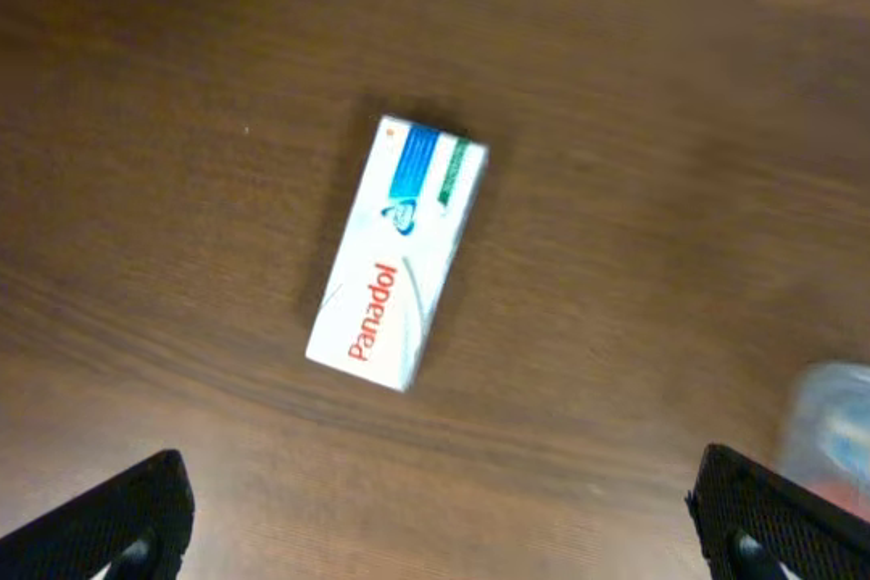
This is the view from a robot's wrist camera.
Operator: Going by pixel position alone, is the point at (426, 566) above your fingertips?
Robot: No.
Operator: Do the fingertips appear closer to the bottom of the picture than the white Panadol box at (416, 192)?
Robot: Yes.
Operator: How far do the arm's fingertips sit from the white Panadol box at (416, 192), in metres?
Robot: Approximately 0.172 m.
